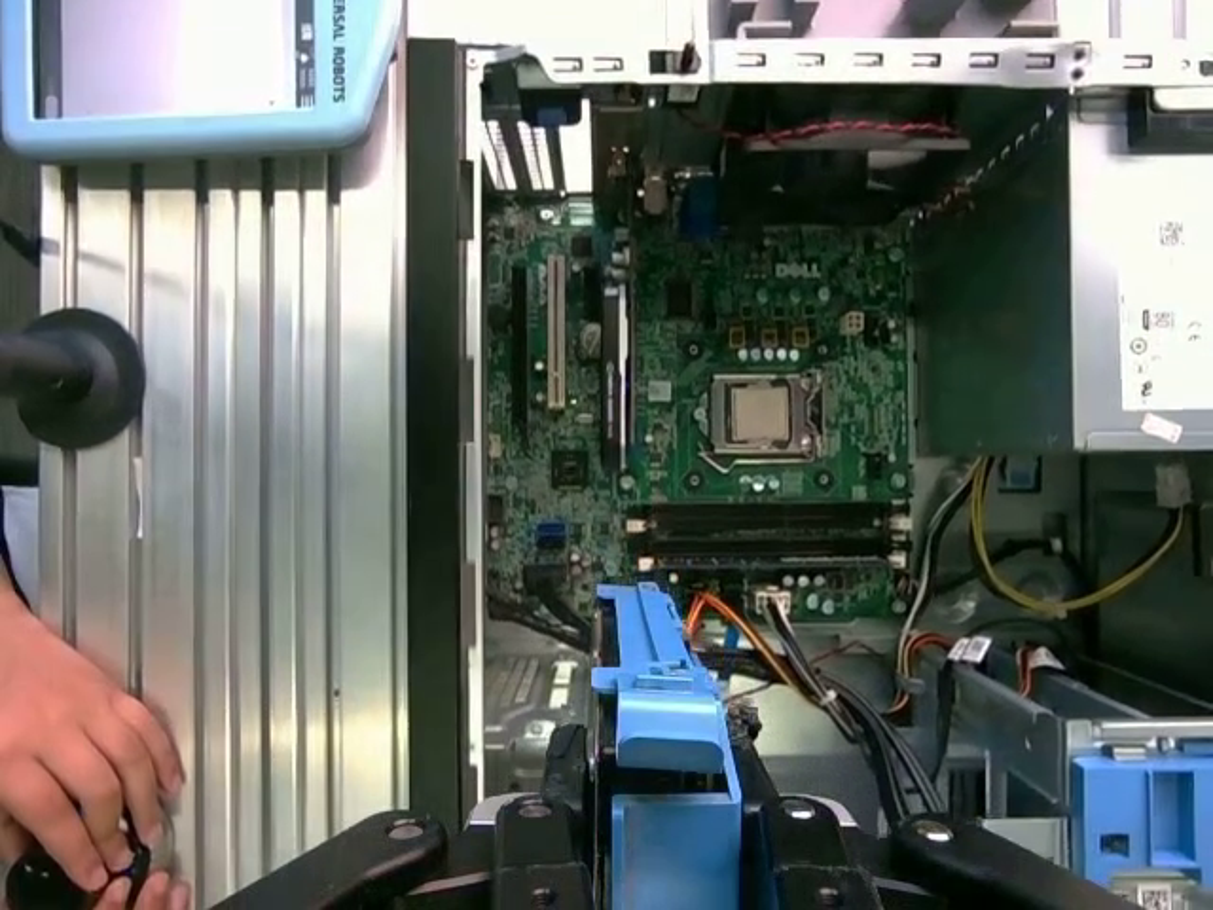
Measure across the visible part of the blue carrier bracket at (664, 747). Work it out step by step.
Real size ≈ 1.9 cm
Endpoints: (617, 752), (728, 742)
Apparent size = √((728 - 617)² + (752 - 742)²) = 111 px
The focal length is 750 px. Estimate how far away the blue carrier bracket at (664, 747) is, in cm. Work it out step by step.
Distance = focal length · real size / apparent size = 750 · 1.9 / 111 = 12.8 cm
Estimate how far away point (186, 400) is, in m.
0.449
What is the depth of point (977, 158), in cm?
36.1
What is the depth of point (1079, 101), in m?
0.293
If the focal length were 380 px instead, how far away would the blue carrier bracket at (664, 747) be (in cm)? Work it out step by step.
Distance = focal length · real size / apparent size = 380 · 1.9 / 111 = 6.5 cm
